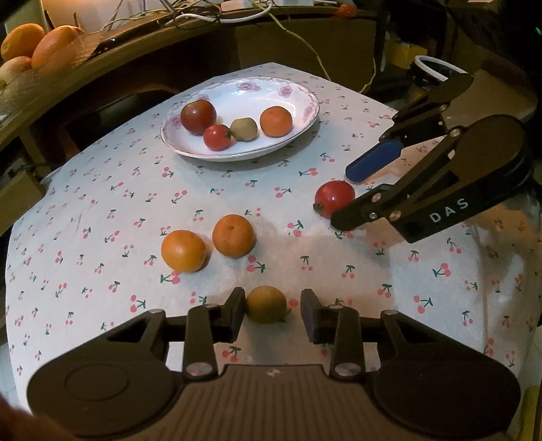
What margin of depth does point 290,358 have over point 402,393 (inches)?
4.0
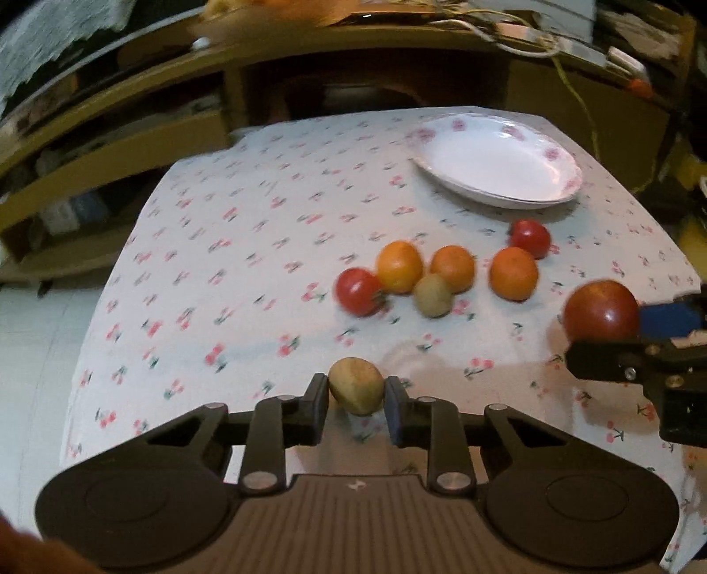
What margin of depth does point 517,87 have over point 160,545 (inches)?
13.5
